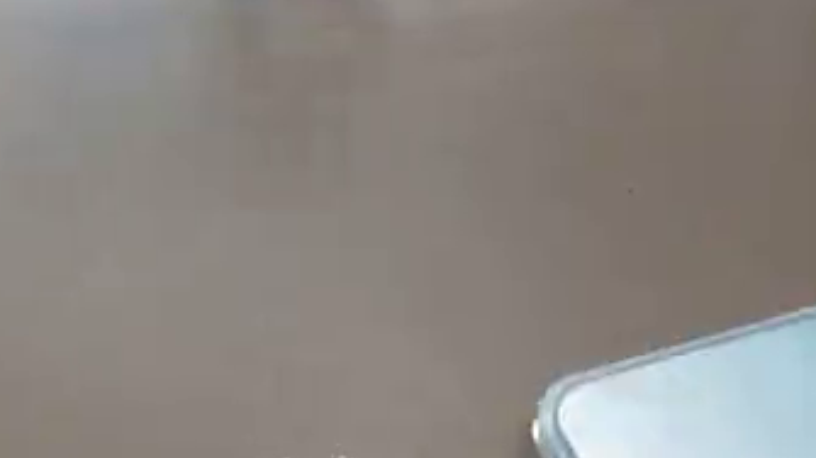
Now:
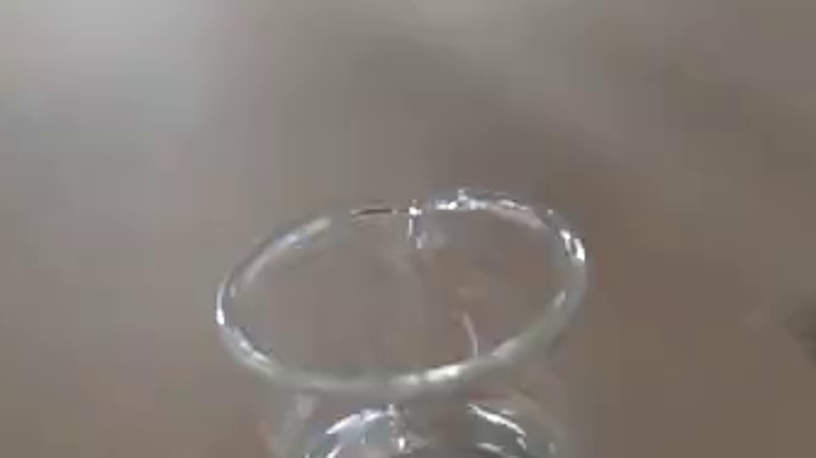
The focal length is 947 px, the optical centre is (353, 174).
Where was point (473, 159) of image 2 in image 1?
[339, 270]
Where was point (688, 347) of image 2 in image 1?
[442, 450]
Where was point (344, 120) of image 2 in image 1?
[250, 218]
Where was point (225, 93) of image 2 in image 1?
[160, 177]
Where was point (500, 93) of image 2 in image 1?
[368, 200]
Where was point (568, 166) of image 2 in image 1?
[402, 283]
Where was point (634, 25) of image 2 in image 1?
[482, 128]
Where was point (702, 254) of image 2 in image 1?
[470, 373]
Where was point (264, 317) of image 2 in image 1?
[181, 418]
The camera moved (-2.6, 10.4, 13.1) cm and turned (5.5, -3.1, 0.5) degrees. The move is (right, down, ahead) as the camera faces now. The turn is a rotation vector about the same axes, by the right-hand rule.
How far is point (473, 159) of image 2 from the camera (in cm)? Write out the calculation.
In image 1: (339, 270)
Lens distortion: small
With the camera's turn undone = (339, 270) rotated by (-5.5, 3.1, -0.5) degrees = (392, 363)
Shift in y = 363 - 159 = 204 px
Pixels from centre = 363 - 174 = 189 px
Depth = (focal length * move down - pixels from centre * move ahead) / shift = (947 * 10.4 - 189 * 13.1) / 204 = (9848.8 - 2475.9) / 204 = 7372.9 / 204 = 36.1 cm
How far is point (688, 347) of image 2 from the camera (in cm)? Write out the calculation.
In image 1: (442, 450)
Lens distortion: small
With the camera's turn undone = (442, 450) rotated by (-5.5, 3.1, -0.5) degrees = (501, 553)
Shift in y = 553 - 347 = 206 px
Pixels from centre = 553 - 174 = 379 px
Depth = (focal length * move down - pixels from centre * move ahead) / shift = (947 * 10.4 - 379 * 13.1) / 206 = (9848.8 - 4964.9) / 206 = 4883.9 / 206 = 23.7 cm
